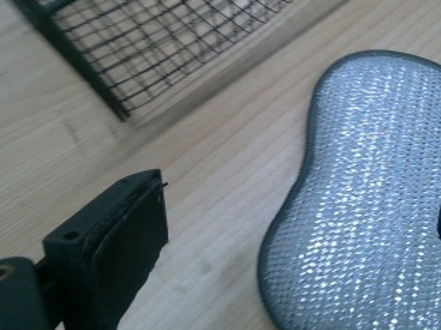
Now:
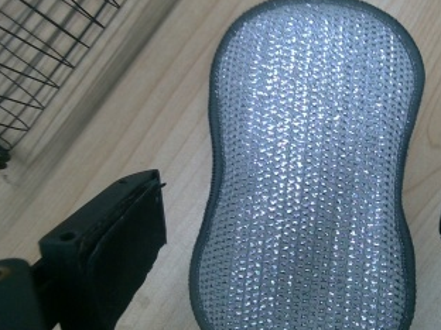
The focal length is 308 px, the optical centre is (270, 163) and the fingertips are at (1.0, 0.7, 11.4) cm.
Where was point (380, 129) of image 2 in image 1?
out of view
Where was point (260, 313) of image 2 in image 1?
[329, 289]
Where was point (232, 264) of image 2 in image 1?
[309, 239]
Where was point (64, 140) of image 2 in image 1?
[173, 115]
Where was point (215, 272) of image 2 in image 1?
[290, 245]
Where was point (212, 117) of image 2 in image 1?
[310, 121]
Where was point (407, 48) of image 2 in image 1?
out of view
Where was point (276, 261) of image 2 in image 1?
[351, 243]
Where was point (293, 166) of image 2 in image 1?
[376, 167]
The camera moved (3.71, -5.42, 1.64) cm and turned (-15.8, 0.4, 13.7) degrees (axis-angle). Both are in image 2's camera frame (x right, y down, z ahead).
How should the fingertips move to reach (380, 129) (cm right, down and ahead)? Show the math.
Match in image 1: out of view, so can't triangulate
Estimated depth ~ 13.6 cm
Right of the camera = (x - centre x) * depth / focal length = (380 - 270) * 13.6 / 308 = 4.9 cm
Down from the camera = (y - centre y) * depth / focal length = (129 - 163) * 13.6 / 308 = -1.5 cm
From the fingertips = (right, down, depth) - fingertips = (4.9, -1.5, 13.6) - (1.0, 0.7, 11.4) = (3.9, -2.2, 2.2) cm
Between the fingers? no
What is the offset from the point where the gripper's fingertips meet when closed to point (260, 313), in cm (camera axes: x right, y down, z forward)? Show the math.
Match in image 1: (329, 289)
Lens distortion: small
With the camera's turn undone = (329, 289) rotated by (15.8, -0.4, -13.7) degrees = (340, 183)
Disparity in y = 183 - 313 = -130 px
Pixels from centre = 183 - 163 = 20 px
Depth = (focal length * move down - pixels from centre * move ahead) / disparity = (308 * (-5.42) - 20 * 1.64) / (-130) = (-1669.36 - 32.8) / (-130) = -1702.16 / (-130) = 13.1 cm
Right of the camera = (x - centre x) * depth / focal length = (260 - 270) * 13.1 / 308 = -0.4 cm
Down from the camera = (y - centre y) * depth / focal length = (313 - 163) * 13.1 / 308 = 6.4 cm
From the fingertips = (right, down, depth) - fingertips = (-0.4, 6.4, 13.1) - (1.0, 0.7, 11.4) = (-1.4, 5.7, 1.7) cm
Between the fingers? no
